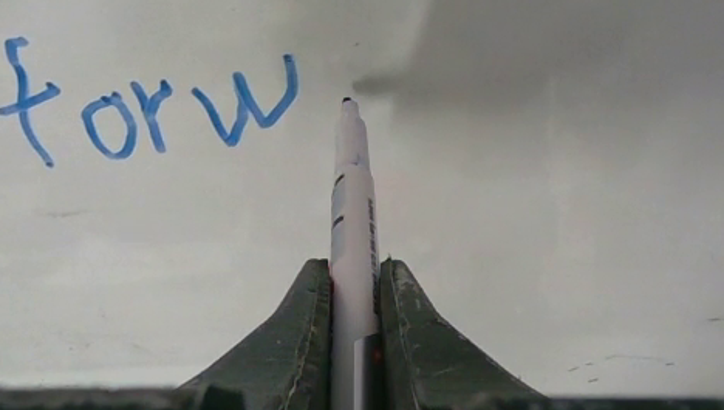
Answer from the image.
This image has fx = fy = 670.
> farther from camera: the surface at [158, 277] or the surface at [488, 146]?
[A] the surface at [158, 277] [B] the surface at [488, 146]
[A]
> What's the z-distance of the surface at [458, 248] from the camera?
[A] 23.6 centimeters [B] 11.8 centimeters [C] 5.9 centimeters
[A]
> Okay, how far behind the surface at [491, 27] does the surface at [579, 356] sit?
[A] 10.8 centimeters [B] 4.9 centimeters
[A]
> Let me know the depth of the surface at [353, 353].
[A] 6.2 centimeters [B] 10.9 centimeters
[B]
> Depth to the surface at [639, 95], please.
[A] 5.2 centimeters [B] 18.5 centimeters [C] 9.8 centimeters
[B]
> Roughly how far is the surface at [488, 146] from the surface at [491, 27] in the actual scene?
[A] 0.4 centimeters [B] 0.9 centimeters [C] 4.1 centimeters [D] 1.9 centimeters
[C]
